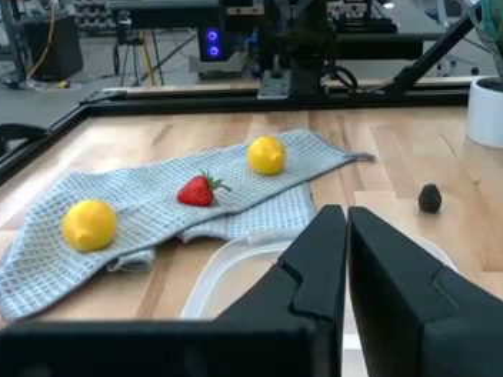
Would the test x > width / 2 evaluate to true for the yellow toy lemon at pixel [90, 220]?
no
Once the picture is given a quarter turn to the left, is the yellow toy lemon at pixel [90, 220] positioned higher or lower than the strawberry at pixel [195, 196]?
lower
